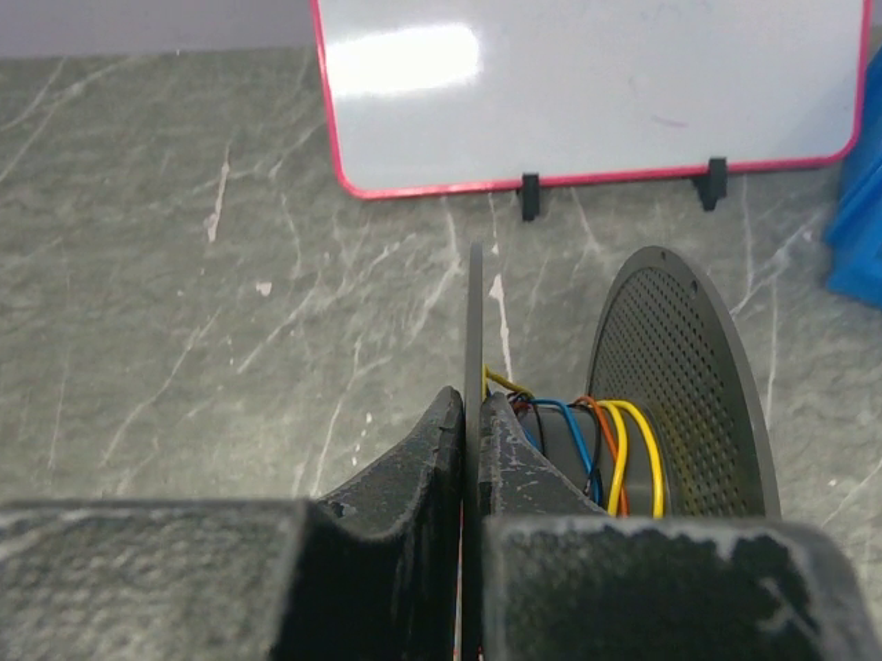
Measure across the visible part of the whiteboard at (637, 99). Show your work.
Actual size: about 41.9 cm
Endpoints: (324, 99), (860, 99)
Size in pixels = 860 - 324 = 536 px
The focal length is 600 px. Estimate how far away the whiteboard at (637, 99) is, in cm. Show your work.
Distance from the camera = focal length * actual size / size in pixels = 600 * 41.9 / 536 = 46.9 cm
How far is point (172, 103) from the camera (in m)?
0.535
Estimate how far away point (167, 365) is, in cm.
42.6
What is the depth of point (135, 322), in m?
0.439
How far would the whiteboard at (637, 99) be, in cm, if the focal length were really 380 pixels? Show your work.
Distance from the camera = focal length * actual size / size in pixels = 380 * 41.9 / 536 = 29.7 cm
